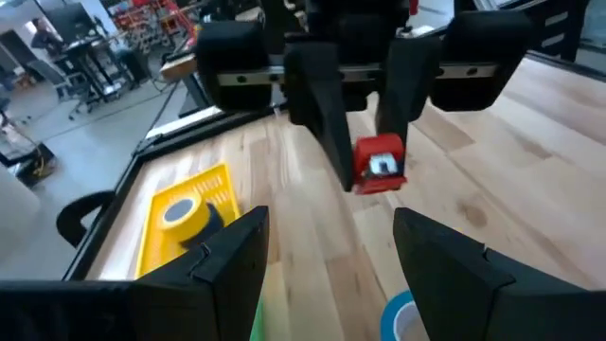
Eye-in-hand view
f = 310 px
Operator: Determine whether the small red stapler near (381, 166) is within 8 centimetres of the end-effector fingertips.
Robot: Yes.
